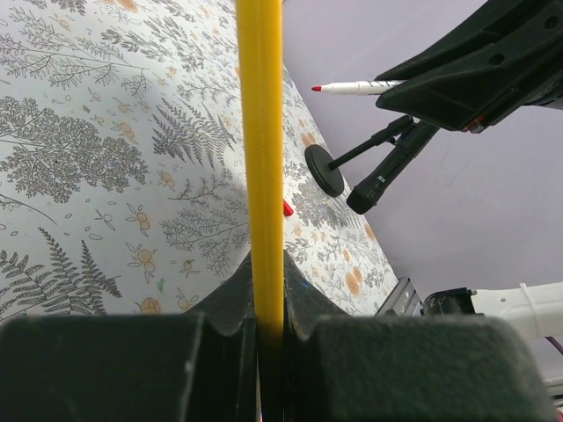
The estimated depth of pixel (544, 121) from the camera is 64 centimeters.
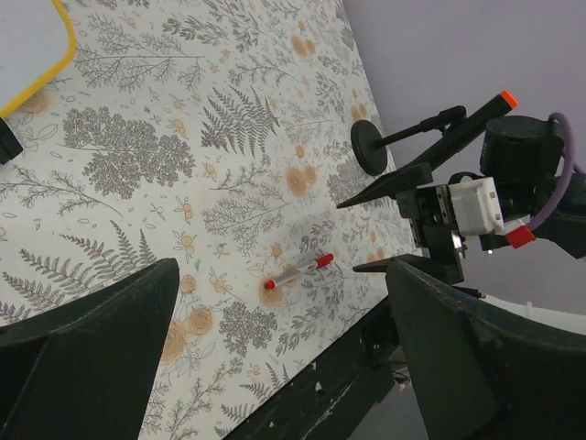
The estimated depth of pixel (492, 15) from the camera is 69 centimeters.
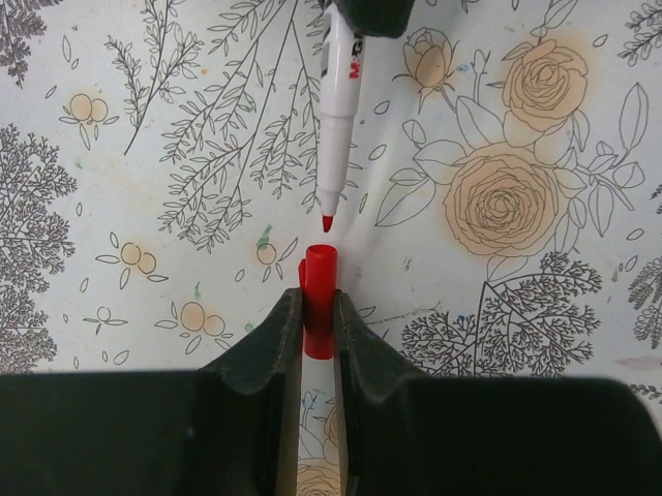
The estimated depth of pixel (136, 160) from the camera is 16 centimeters.
